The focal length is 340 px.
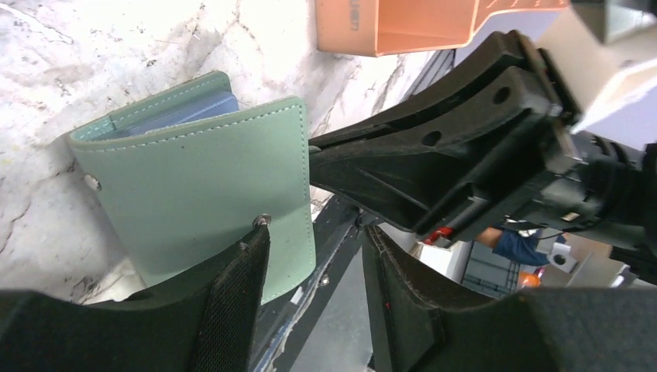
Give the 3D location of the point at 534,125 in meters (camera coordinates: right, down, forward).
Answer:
(0.080, -0.025, 0.132)

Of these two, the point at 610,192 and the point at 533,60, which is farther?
the point at 610,192

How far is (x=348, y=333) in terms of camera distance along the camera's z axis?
48.7 cm

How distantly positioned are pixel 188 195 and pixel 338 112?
0.586 ft

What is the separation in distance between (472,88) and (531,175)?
0.153ft

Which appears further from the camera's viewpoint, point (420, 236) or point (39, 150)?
point (420, 236)

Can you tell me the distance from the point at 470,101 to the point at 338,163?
71 millimetres

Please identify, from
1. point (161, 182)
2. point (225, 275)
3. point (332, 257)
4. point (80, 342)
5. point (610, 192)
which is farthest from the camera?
point (332, 257)

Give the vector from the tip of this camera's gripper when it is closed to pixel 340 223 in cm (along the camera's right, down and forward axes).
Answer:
(1.6, 1.6, 19.8)

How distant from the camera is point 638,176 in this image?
0.165 metres

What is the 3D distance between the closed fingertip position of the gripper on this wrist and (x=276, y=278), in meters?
0.039

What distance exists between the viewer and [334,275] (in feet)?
1.210

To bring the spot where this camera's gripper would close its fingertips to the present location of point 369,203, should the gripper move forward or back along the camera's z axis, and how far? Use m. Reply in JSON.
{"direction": "forward", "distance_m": 0.049}

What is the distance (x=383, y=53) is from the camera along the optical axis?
217mm

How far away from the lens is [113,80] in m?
0.118

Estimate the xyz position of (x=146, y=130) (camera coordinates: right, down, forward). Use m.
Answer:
(-0.070, -0.023, 0.126)

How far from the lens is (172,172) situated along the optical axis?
120mm

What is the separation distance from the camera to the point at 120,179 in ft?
0.372

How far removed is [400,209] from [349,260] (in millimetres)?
220

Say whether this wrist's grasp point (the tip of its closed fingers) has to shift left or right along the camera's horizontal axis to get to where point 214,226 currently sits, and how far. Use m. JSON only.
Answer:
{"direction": "left", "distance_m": 0.041}

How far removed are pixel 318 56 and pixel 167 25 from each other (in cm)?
12.0

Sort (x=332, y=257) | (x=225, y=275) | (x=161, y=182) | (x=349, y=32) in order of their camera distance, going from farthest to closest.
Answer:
(x=332, y=257)
(x=349, y=32)
(x=161, y=182)
(x=225, y=275)

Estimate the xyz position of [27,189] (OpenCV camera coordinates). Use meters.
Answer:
(-0.095, 0.000, 0.104)

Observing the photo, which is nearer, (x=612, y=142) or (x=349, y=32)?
(x=612, y=142)

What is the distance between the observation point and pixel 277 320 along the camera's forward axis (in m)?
0.282

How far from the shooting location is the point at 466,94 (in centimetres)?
15.7

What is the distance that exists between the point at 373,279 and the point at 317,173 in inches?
3.46
